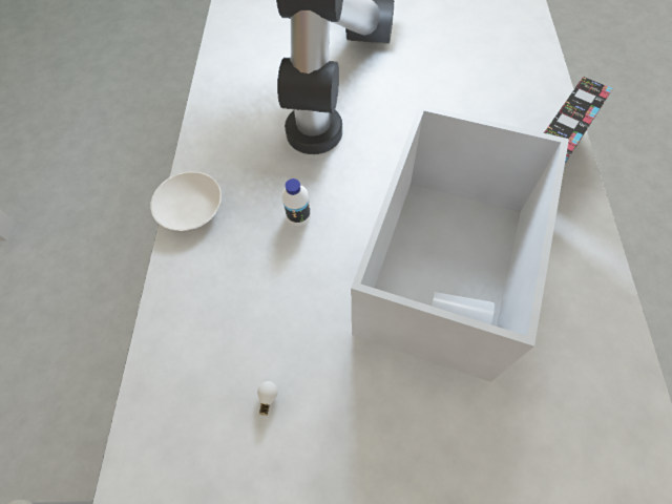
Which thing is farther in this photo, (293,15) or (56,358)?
(56,358)

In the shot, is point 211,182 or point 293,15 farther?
point 211,182

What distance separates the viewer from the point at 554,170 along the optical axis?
757 millimetres

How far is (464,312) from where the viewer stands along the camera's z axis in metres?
0.783

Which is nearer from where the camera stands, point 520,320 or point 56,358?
point 520,320

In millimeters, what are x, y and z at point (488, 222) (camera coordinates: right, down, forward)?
(319, -63, 957)

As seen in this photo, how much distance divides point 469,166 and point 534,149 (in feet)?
0.421

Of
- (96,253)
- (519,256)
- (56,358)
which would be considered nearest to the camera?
(519,256)

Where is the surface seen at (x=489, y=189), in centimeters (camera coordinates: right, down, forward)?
(31.5, -12.8, 93.8)

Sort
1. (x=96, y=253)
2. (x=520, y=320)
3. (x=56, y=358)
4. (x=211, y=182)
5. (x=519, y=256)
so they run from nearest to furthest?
(x=520, y=320)
(x=519, y=256)
(x=211, y=182)
(x=56, y=358)
(x=96, y=253)

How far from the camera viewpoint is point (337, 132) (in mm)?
1046

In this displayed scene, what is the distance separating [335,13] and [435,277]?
1.754ft

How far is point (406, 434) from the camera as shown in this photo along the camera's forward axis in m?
0.772

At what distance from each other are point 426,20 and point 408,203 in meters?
0.616

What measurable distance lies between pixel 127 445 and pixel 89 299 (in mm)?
1258

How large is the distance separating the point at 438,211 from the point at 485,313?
0.276 m

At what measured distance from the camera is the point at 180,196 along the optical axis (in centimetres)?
101.4

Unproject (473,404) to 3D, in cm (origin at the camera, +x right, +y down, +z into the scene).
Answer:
(23.7, 26.4, 79.1)

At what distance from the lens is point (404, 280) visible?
0.901 m

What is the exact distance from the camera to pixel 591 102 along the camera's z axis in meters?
0.909

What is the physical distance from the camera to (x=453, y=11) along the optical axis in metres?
1.287

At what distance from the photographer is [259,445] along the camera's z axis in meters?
0.772

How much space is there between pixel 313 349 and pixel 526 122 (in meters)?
0.733
